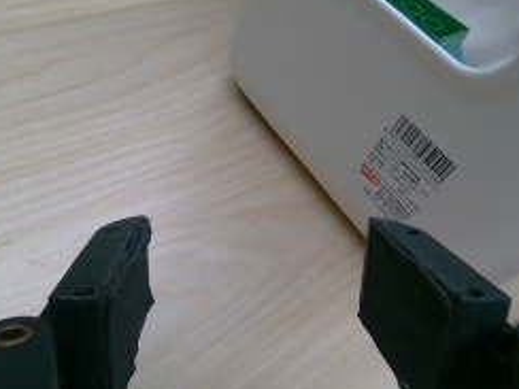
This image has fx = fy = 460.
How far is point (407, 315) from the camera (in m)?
0.09
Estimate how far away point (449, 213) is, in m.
0.15
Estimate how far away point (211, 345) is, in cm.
15.9
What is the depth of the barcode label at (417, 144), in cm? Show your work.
Actual span ≈ 2.3 cm
Endpoints: (396, 123), (449, 175)
Apparent span = √((449 - 396)² + (175 - 123)²) = 74 px
Distance from the camera = focal length · actual span / apparent span = 460 · 2.3 / 74 = 14.3 cm
